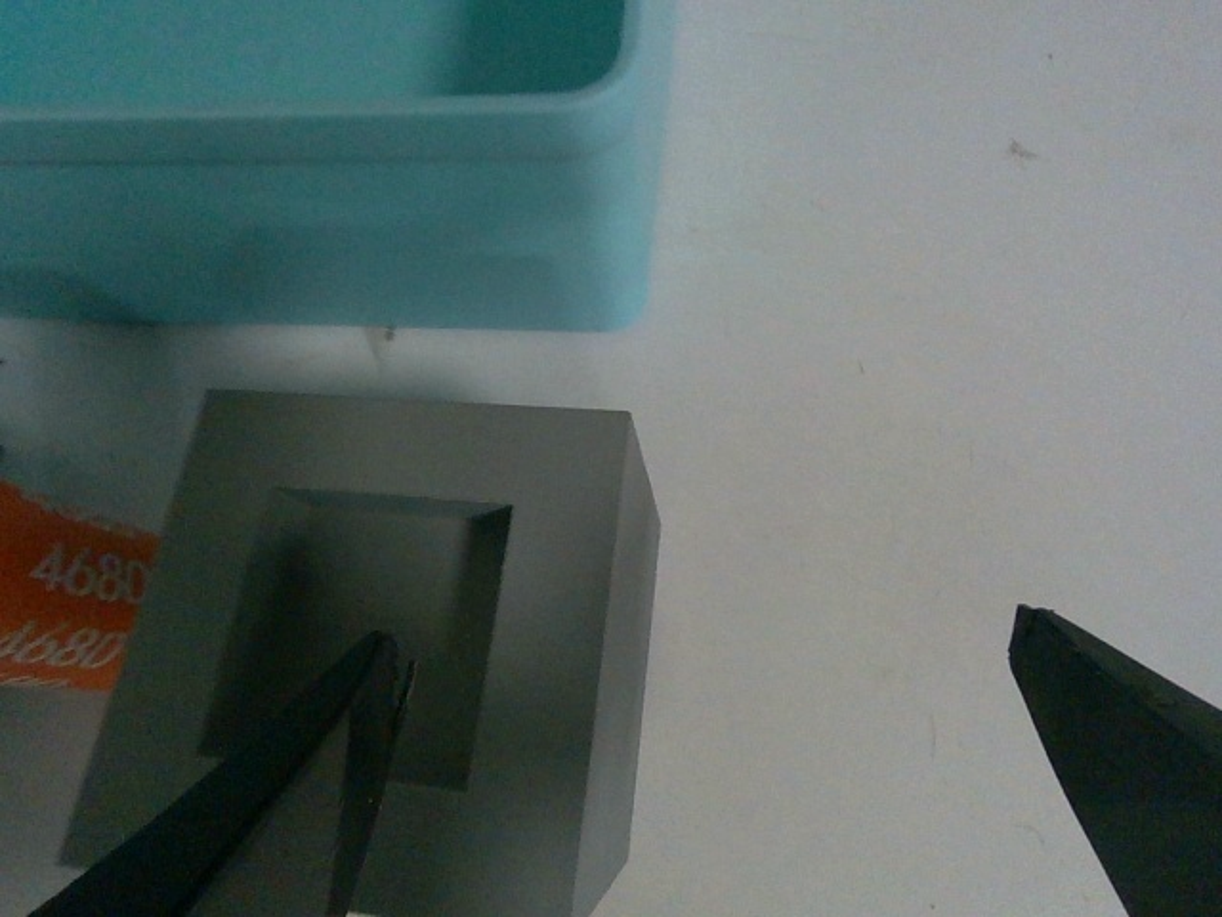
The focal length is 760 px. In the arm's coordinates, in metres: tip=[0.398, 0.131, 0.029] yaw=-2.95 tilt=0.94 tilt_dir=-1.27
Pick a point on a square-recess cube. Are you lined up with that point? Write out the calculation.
Square-recess cube: at (573, 554)
Going straight down, the gripper lands at: (697, 719)
Gap right in the picture ≈ -0.019 m
Gap up in the picture ≈ 0.021 m
Picture right, in the arm's axes = (cos(yaw), sin(yaw)) = (cos(-2.95), sin(-2.95)) = (-0.982, -0.190)
Picture up, in the arm's axes = (-sin(yaw), cos(yaw)) = (0.190, -0.982)
Move = gap right · picture right + gap up · picture up = -0.019 · (-0.982, -0.190) + 0.021 · (0.190, -0.982) = (0.023, -0.017) m
Target = tip + move = (0.398, 0.131) + (0.023, -0.017) = (0.421, 0.114) m
Length of the move = √(0.023² + (-0.017)²) = 0.029 m
Lined up (within 0.02 m)? 0.029 ≥ 0.02, so no
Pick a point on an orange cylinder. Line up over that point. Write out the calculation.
Orange cylinder: at (67, 602)
Going straight down, the gripper lands at: (697, 719)
Gap right in the picture ≈ -0.148 m
Gap up in the picture ≈ 0.020 m
Picture right, in the arm's axes = (cos(yaw), sin(yaw)) = (cos(-2.95), sin(-2.95)) = (-0.982, -0.190)
Picture up, in the arm's axes = (-sin(yaw), cos(yaw)) = (0.190, -0.982)
Move = gap right · picture right + gap up · picture up = -0.148 · (-0.982, -0.190) + 0.020 · (0.190, -0.982) = (0.149, 0.008) m
Target = tip + move = (0.398, 0.131) + (0.149, 0.008) = (0.547, 0.139) m
Length of the move = √(0.149² + 0.008²) = 0.149 m
Lined up to begin with (within 0.02 m)? 0.149 ≥ 0.02, so no
